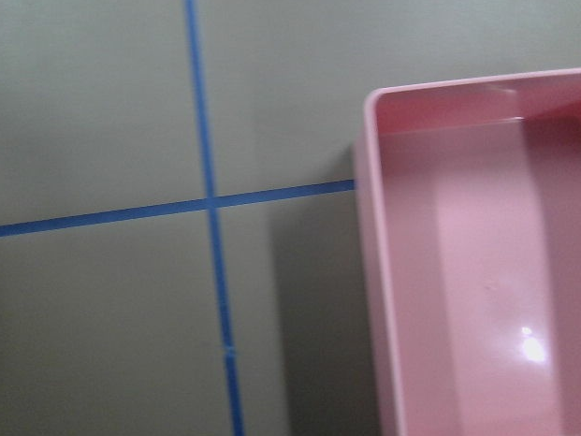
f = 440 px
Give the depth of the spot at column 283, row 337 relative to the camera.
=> ~15.5 inches
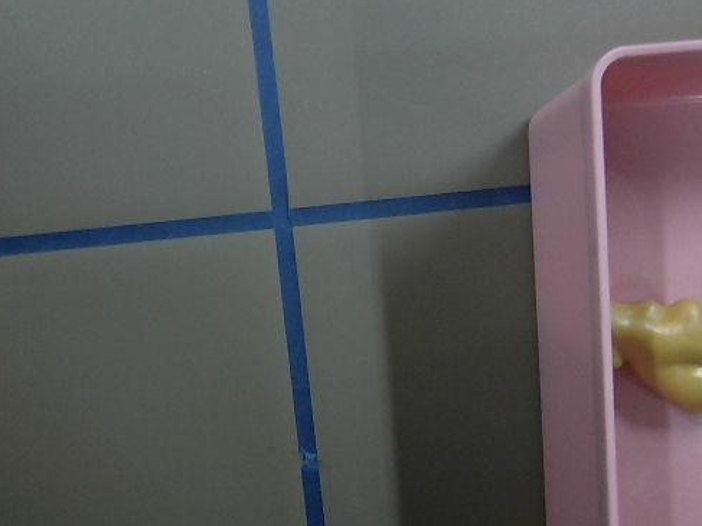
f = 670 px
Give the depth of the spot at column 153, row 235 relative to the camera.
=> ~13.8 inches
